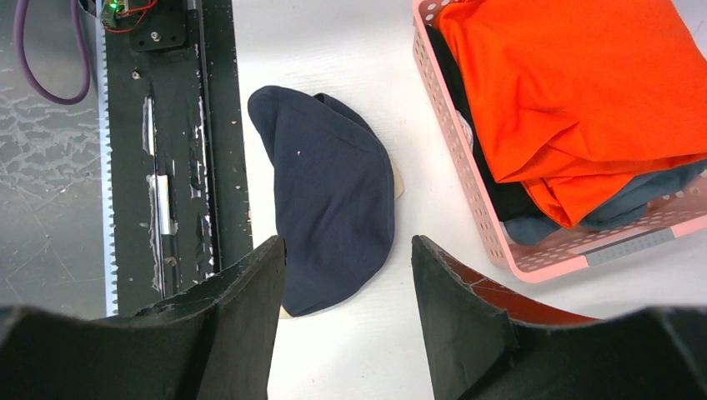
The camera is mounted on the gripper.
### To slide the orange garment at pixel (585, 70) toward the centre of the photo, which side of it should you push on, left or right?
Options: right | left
right

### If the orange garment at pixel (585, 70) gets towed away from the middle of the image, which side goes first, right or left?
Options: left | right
right

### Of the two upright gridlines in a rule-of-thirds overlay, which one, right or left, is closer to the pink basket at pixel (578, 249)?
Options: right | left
right

